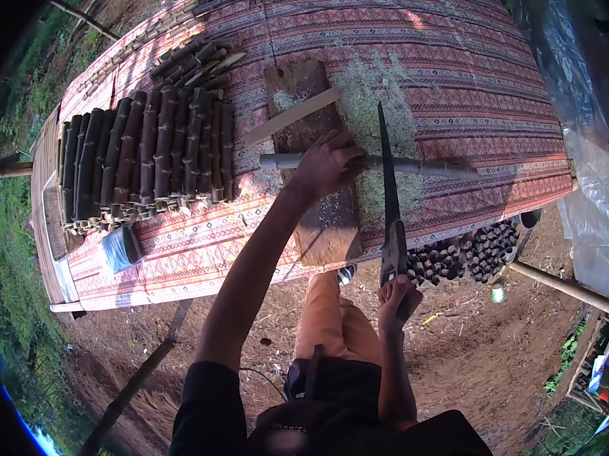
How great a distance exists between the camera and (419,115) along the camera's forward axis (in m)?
0.418

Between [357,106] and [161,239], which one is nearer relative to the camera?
[357,106]

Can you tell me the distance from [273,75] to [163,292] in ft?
1.869

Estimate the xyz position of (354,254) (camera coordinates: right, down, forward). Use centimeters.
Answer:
(9.8, 5.2, 45.0)

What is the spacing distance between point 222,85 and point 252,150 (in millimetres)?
180

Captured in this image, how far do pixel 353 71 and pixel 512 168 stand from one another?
47.9 cm

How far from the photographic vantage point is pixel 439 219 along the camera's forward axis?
17.69 inches

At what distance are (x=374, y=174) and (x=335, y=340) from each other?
44.4cm

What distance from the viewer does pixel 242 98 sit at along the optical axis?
435 millimetres

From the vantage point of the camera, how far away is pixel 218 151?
1.390ft

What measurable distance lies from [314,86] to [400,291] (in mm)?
407

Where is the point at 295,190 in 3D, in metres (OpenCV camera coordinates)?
(-0.015, -0.059, 0.360)

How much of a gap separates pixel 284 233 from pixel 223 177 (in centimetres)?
19.7

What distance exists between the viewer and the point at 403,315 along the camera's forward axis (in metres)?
0.324

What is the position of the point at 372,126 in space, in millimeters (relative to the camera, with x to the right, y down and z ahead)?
(133, -205, 423)

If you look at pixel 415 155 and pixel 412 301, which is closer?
pixel 412 301

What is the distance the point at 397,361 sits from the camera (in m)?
0.342

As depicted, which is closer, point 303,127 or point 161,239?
point 303,127

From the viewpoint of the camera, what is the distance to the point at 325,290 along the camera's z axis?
2.402ft

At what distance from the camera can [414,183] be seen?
1.459ft

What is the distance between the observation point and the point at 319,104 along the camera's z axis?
0.405 metres
